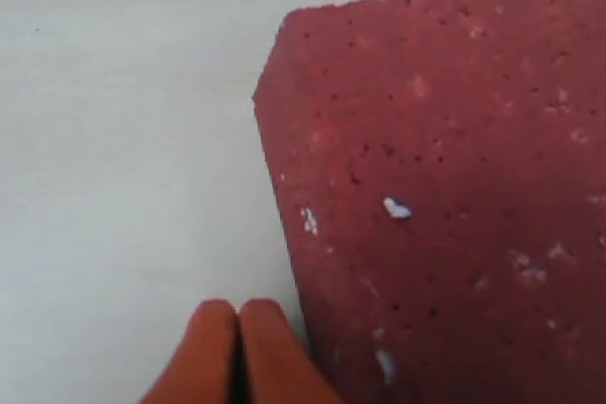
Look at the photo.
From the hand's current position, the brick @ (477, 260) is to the right.
